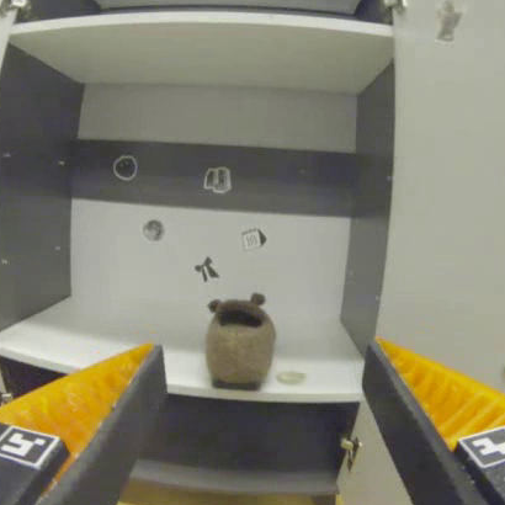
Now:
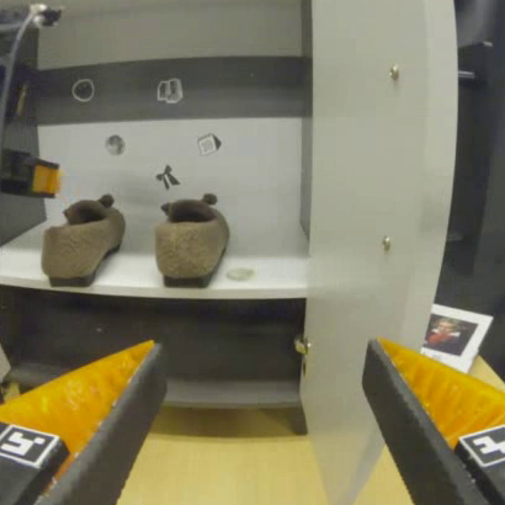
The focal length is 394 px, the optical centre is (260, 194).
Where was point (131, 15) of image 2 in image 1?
[183, 92]
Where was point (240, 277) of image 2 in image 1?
[291, 381]
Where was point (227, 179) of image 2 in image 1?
[269, 276]
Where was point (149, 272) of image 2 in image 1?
[196, 371]
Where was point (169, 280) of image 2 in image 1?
[219, 382]
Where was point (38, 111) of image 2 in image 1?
[74, 184]
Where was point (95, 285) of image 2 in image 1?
hidden
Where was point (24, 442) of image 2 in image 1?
on the gripper
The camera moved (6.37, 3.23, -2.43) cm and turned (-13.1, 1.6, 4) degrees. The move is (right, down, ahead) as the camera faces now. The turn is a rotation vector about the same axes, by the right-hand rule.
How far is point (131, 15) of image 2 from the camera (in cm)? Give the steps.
Same point in image 1: (183, 92)
Lens distortion: too large to triangulate
Depth by eye: about 62.6 cm
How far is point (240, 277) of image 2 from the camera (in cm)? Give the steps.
Same point in image 1: (291, 381)
Lens distortion: too large to triangulate
Depth by eye: about 47.3 cm
